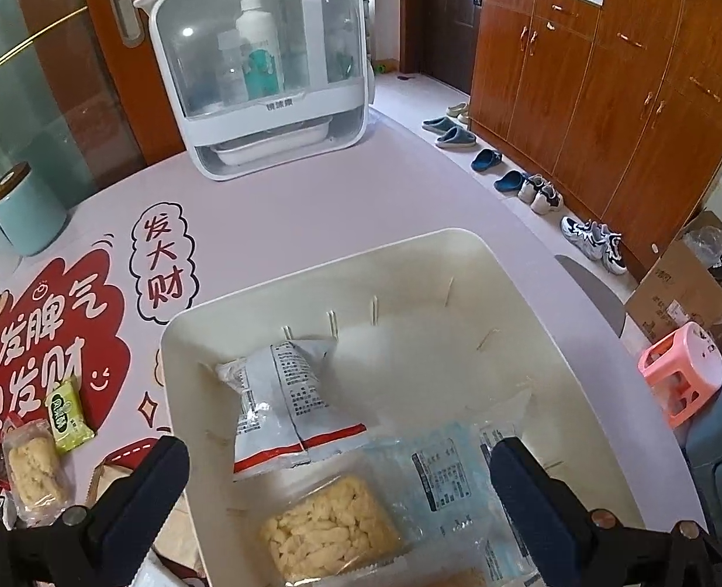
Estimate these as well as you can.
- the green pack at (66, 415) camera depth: 23.8cm.
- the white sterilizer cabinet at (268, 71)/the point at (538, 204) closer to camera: The white sterilizer cabinet at (268, 71).
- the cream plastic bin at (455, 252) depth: 27.8cm.
